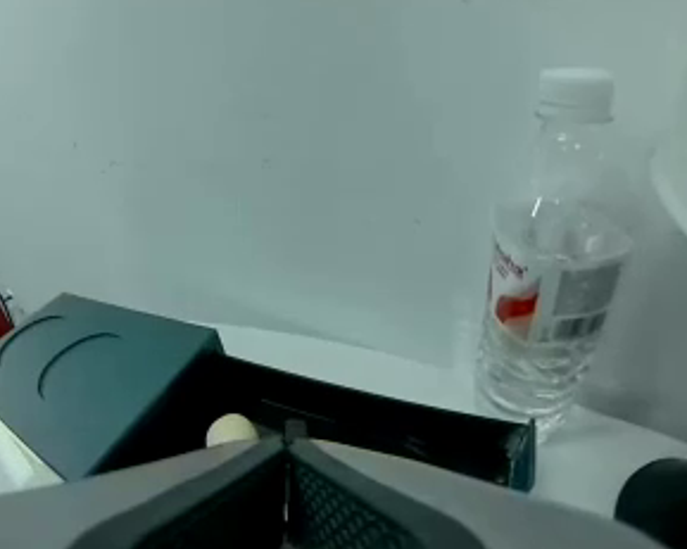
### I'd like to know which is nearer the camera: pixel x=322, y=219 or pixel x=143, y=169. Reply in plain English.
Measured from the camera, the closer of pixel x=322, y=219 and pixel x=143, y=169 is pixel x=322, y=219.

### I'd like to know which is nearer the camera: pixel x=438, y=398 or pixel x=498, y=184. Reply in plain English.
Measured from the camera, the closer of pixel x=438, y=398 and pixel x=498, y=184 is pixel x=498, y=184.

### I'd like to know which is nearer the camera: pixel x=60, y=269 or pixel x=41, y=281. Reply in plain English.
Measured from the camera, the closer of pixel x=60, y=269 and pixel x=41, y=281 is pixel x=60, y=269.

